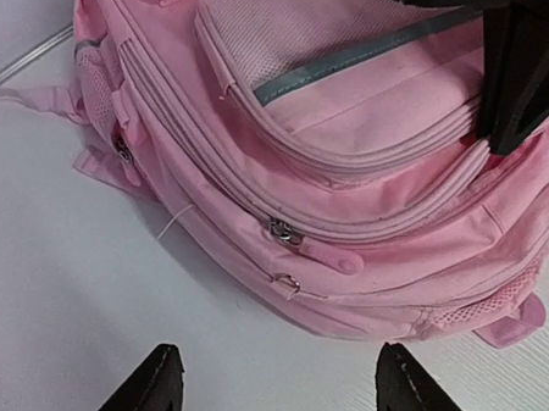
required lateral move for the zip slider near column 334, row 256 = right
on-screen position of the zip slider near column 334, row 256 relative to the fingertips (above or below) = above
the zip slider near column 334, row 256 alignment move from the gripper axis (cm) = 2.3 right and 3.9 down
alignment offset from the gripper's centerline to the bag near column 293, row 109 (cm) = 0.3 right and 2.5 up
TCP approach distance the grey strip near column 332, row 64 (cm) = 13.3
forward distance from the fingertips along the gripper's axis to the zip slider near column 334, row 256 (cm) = 8.7
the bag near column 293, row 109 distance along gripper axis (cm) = 11.1
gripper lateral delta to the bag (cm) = 0.3 right
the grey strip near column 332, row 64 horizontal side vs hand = right
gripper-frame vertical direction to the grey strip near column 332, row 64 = up
